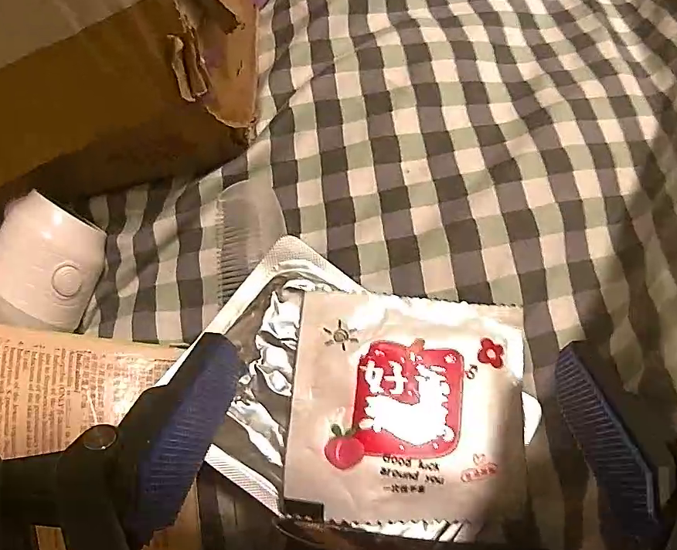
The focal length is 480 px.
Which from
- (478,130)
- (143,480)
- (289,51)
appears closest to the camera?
(143,480)

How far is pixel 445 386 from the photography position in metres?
0.118

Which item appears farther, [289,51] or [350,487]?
[289,51]

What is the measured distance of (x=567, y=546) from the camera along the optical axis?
99 millimetres

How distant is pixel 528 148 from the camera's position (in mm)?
147

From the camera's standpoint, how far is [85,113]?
0.119m

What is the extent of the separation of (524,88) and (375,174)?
0.224ft

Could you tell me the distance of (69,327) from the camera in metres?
0.148

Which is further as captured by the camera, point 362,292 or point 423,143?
point 423,143

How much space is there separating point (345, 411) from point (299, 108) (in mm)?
110

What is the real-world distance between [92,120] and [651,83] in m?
0.204

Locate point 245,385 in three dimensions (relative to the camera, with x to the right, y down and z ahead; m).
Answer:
(-0.025, 0.030, 0.126)

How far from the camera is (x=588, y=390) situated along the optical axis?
8.8 cm

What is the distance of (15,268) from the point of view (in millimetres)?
131

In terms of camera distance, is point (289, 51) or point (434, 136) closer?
point (434, 136)

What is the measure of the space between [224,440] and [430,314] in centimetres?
6.5

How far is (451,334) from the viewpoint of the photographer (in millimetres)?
121

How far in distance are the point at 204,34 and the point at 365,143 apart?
0.224 feet

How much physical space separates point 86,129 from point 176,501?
10.6 centimetres

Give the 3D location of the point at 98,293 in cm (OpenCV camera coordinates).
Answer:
(-8.9, 0.9, 16.1)

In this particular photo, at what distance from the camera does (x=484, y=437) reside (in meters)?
0.114

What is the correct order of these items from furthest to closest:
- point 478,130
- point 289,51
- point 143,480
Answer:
1. point 289,51
2. point 478,130
3. point 143,480

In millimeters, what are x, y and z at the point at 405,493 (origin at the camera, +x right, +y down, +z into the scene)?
(15, 56, 111)
